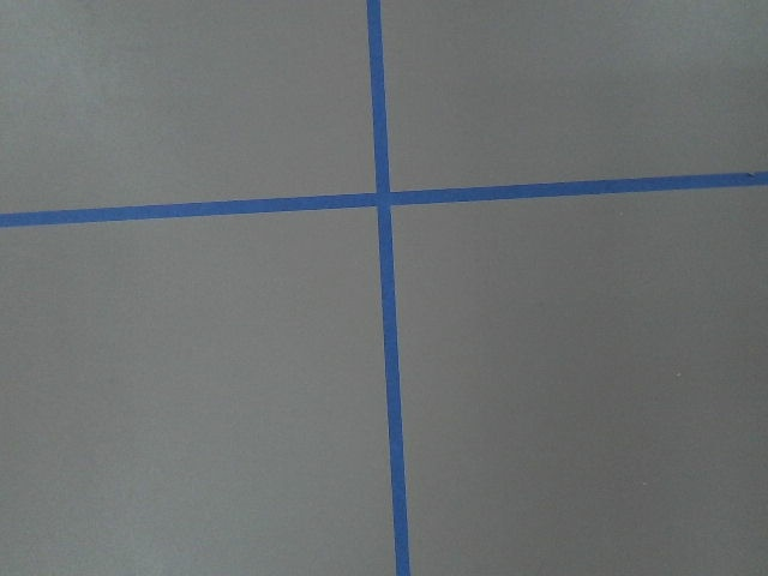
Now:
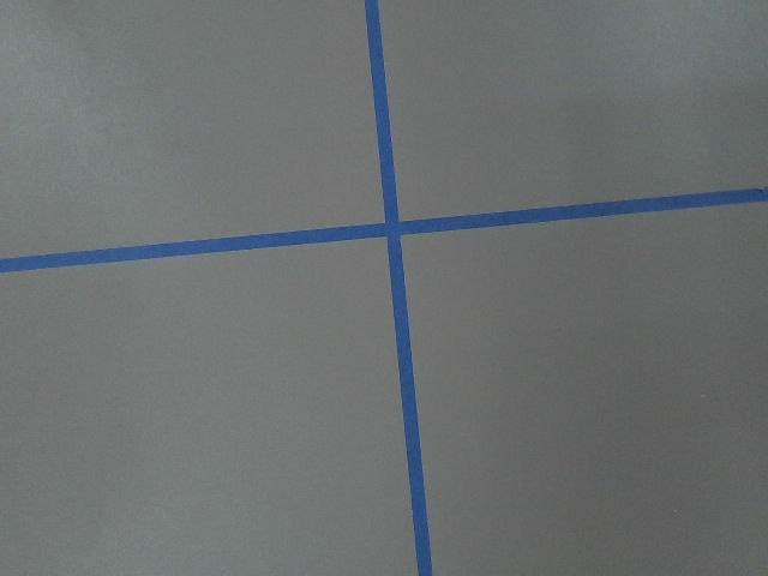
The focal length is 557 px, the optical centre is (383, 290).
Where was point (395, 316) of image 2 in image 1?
[382, 285]
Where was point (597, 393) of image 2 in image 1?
[576, 368]
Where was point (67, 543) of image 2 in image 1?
[60, 489]
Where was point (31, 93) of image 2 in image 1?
[32, 50]
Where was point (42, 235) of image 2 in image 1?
[40, 192]
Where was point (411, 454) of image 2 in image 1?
[392, 419]
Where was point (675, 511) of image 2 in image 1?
[646, 486]
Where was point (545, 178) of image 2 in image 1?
[537, 154]
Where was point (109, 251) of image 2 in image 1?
[105, 210]
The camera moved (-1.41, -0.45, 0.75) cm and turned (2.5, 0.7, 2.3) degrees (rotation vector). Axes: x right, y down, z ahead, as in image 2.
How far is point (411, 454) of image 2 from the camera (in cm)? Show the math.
Match in image 1: (392, 419)
Lens distortion: small
With the camera's turn undone = (392, 419) rotated by (-2.5, -0.7, -2.3) degrees = (391, 445)
Shift in x = 391 - 411 = -20 px
Pixels from centre = 391 - 383 = 8 px
Depth = (focal length * move right - pixels from centre * move ahead) / shift = (557 * (-1.41) - 8 * 0.75) / (-20) = (-785.37 - 6) / (-20) = -791.37 / (-20) = 39.6 cm
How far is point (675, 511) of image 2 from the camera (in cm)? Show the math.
Match in image 1: (646, 486)
Lens distortion: small
With the camera's turn undone = (646, 486) rotated by (-2.5, -0.7, -2.3) degrees = (650, 502)
Shift in x = 650 - 675 = -25 px
Pixels from centre = 650 - 383 = 267 px
Depth = (focal length * move right - pixels from centre * move ahead) / shift = (557 * (-1.41) - 267 * 0.75) / (-25) = (-785.37 - 200.25) / (-25) = -985.62 / (-25) = 39.4 cm
